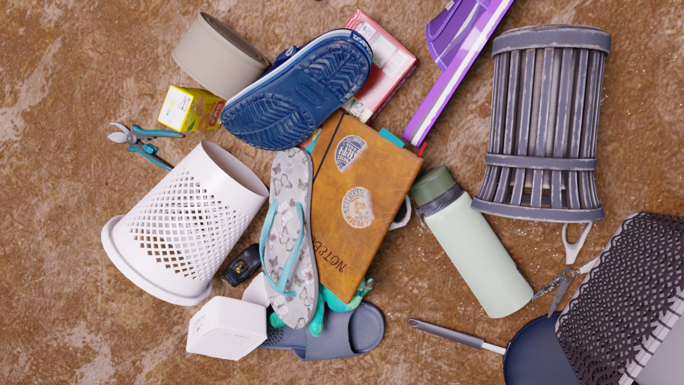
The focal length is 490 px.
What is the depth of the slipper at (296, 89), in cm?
67.9
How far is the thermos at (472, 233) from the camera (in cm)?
72.4
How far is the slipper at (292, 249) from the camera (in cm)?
72.0
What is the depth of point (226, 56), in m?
0.705
